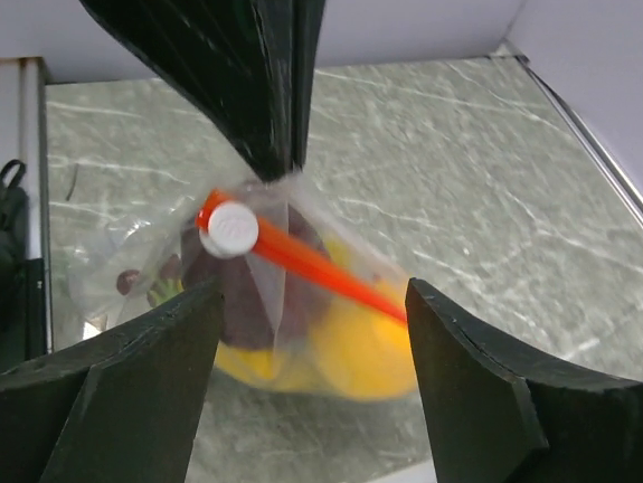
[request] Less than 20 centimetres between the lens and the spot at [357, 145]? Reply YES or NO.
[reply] NO
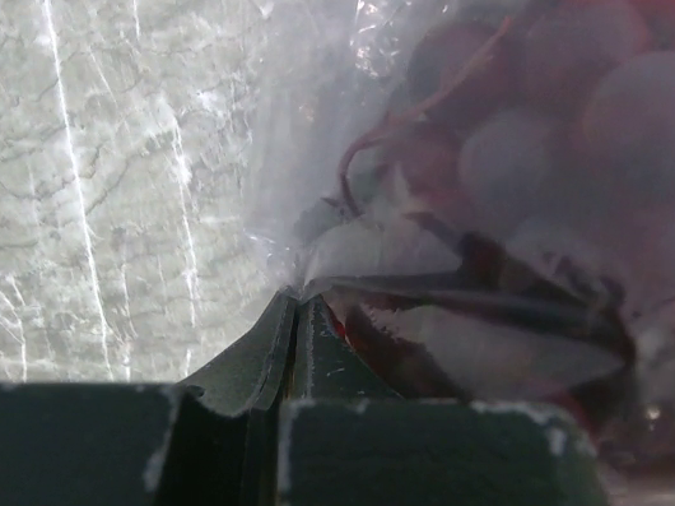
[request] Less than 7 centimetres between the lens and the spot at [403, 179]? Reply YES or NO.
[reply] NO
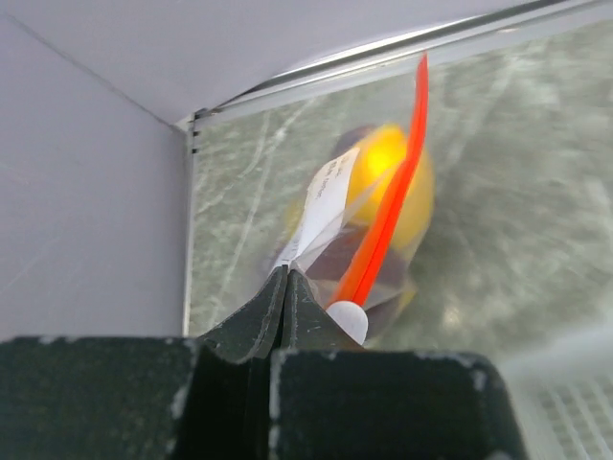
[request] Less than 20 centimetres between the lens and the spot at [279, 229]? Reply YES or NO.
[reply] NO
